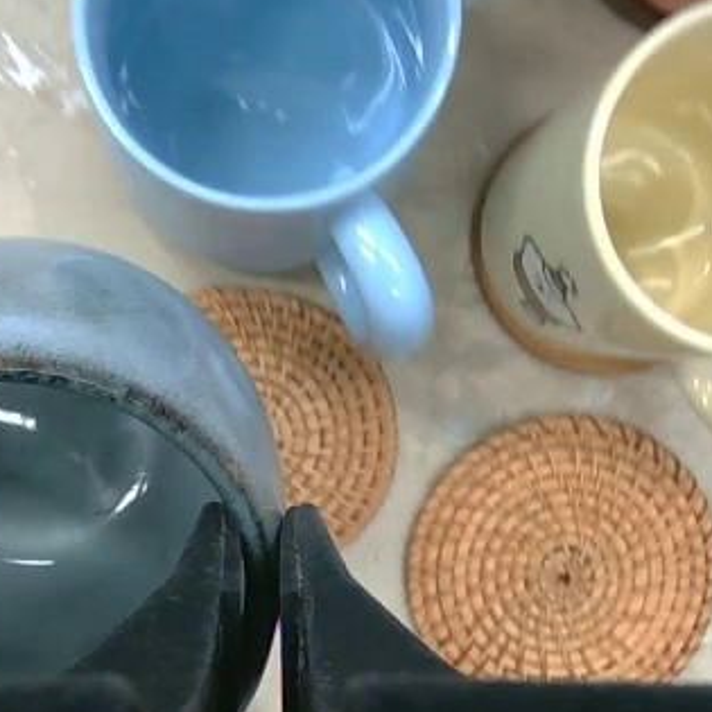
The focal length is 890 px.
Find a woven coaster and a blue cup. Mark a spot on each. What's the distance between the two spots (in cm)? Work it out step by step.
Woven coaster: pixel (563, 541), depth ~ 30.1 cm
Blue cup: pixel (267, 19), depth ~ 27.9 cm
Gap in the image plane ~ 19.5 cm
Depth gap = 30.1 - 27.9 = 2.2 cm
Total distance = sqrt(gap in the image plane**2 + depth gap**2) = sqrt(19.5**2 + 2.2**2) = 19.6 cm
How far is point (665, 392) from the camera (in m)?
0.303
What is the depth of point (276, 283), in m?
0.297
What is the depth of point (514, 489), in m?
0.300
